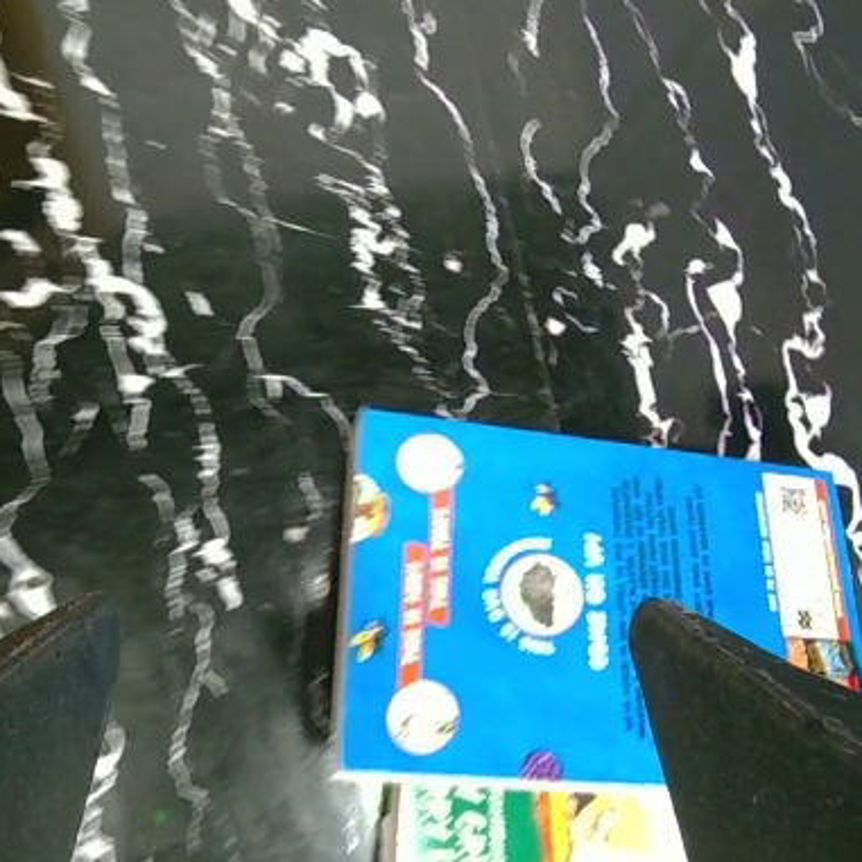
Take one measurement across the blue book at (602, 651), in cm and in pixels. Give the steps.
Actual span ≈ 12.8 cm
Edge pixels: (594, 788), (616, 445)
Apparent span = √((616 − 594)² + (788 − 445)²) = 344 px
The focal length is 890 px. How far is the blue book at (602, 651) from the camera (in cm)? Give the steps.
Distance = focal length × actual span / apparent span = 890 × 12.8 / 344 = 33.1 cm
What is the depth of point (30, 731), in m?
0.114
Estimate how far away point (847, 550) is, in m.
0.357
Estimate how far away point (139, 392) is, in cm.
32.9
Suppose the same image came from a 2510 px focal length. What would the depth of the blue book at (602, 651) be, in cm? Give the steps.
Distance = focal length × actual span / apparent span = 2510 × 12.8 / 344 = 93.4 cm
